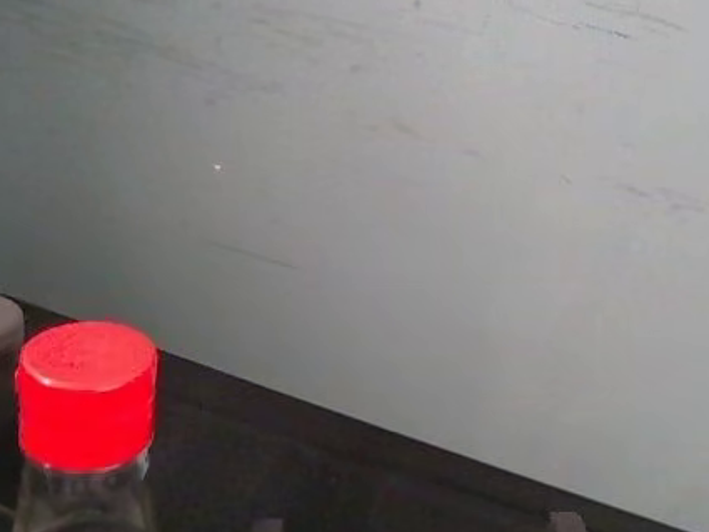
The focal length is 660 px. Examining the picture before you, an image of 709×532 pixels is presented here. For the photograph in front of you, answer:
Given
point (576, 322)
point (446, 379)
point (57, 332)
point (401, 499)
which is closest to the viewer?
point (57, 332)

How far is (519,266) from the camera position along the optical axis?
2.193ft

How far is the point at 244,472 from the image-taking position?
1.198ft

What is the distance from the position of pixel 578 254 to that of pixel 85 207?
1.856ft

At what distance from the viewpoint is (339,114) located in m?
0.669

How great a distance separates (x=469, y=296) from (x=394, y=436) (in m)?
0.306

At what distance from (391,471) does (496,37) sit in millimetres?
409

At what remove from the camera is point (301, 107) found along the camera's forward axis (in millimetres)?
678

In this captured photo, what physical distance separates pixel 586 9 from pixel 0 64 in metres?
0.631

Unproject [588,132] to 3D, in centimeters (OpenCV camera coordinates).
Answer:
(21.6, -12.3, 60.6)

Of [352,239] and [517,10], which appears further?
[352,239]

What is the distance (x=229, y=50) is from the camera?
68.0 cm

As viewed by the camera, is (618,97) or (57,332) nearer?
(57,332)

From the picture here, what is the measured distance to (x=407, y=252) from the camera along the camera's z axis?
70.0cm

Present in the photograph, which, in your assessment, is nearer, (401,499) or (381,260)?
(401,499)

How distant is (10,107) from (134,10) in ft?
0.678

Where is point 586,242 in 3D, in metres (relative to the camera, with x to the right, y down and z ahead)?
(0.228, -0.023, 0.640)

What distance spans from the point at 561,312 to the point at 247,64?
41.0cm

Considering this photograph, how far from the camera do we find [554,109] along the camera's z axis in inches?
23.93

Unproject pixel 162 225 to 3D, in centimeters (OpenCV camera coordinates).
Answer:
(-22.3, -4.6, 77.4)

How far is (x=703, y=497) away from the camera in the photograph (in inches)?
27.42

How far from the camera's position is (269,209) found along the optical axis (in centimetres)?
72.8

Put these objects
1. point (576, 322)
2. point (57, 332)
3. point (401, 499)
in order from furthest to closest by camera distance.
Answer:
point (576, 322)
point (401, 499)
point (57, 332)
